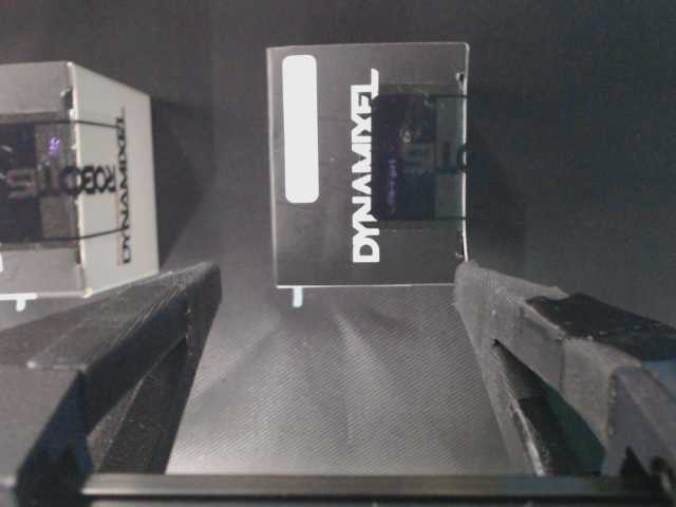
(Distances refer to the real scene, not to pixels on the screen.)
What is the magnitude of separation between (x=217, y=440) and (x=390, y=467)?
6.1 cm

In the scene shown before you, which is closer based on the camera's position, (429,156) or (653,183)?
(429,156)

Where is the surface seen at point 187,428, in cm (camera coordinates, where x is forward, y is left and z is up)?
(23.9, 5.1, -5.7)

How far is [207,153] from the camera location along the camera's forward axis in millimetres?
229

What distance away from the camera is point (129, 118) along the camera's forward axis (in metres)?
0.210

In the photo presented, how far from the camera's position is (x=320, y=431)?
23.6 centimetres

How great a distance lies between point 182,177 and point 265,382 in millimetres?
75

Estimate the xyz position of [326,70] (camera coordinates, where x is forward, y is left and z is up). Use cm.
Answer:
(17.2, 0.2, 4.9)

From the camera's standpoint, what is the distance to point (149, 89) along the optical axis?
22.8cm

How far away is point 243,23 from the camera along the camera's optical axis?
0.223 metres

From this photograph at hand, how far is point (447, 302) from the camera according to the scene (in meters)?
0.228

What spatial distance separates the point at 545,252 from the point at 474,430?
0.064 metres

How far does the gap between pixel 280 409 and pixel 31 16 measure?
0.511ft

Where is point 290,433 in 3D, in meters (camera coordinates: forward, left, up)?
(0.237, 0.015, -0.059)

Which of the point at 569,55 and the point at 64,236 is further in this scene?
the point at 569,55

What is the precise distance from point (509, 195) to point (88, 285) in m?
0.132

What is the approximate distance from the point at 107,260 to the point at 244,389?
0.229ft

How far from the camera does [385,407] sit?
233 millimetres

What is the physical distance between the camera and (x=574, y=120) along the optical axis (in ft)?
0.719

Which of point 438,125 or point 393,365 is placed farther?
point 393,365

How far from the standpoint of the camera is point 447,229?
17.6 centimetres
